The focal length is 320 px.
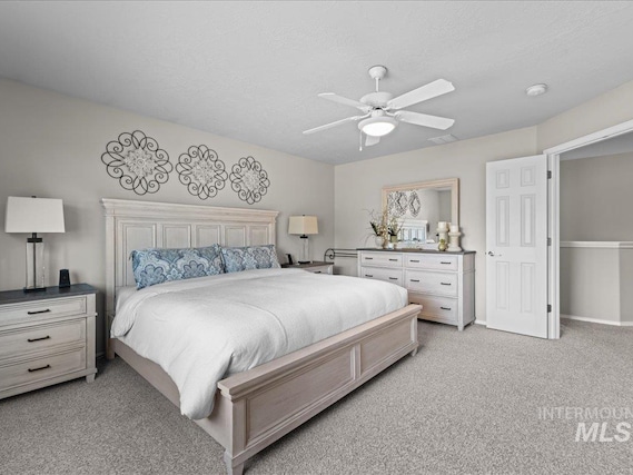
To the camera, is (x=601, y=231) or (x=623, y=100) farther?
(x=601, y=231)

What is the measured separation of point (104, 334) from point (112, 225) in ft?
3.55

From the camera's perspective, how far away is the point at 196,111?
336cm

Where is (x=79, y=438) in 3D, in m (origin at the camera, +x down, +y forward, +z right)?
(1.20, 1.91, -1.42)

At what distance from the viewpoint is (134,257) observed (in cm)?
302

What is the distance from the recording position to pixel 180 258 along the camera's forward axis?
315 cm

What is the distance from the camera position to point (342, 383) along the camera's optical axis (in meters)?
2.24

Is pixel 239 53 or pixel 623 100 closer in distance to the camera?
pixel 239 53

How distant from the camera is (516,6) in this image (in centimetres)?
179

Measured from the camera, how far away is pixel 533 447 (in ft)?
5.88

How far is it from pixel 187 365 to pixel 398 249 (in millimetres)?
3547

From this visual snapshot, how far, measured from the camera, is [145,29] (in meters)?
2.02

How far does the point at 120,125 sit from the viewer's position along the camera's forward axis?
3.33 metres

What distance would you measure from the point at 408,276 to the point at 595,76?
2819 mm

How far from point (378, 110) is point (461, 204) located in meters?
2.67

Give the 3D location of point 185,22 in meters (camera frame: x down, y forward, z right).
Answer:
(-1.32, 1.96, -0.80)

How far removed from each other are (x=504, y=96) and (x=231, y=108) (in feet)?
8.70

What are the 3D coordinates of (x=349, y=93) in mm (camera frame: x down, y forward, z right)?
(-1295, 2869, 303)

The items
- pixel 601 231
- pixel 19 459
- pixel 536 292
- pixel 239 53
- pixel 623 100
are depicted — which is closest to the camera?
pixel 19 459

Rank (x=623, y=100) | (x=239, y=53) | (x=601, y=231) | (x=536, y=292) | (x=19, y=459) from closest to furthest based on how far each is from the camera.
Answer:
(x=19, y=459) < (x=239, y=53) < (x=623, y=100) < (x=536, y=292) < (x=601, y=231)

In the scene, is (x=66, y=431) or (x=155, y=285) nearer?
(x=66, y=431)

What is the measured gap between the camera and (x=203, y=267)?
327 cm

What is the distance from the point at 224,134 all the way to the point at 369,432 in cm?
363
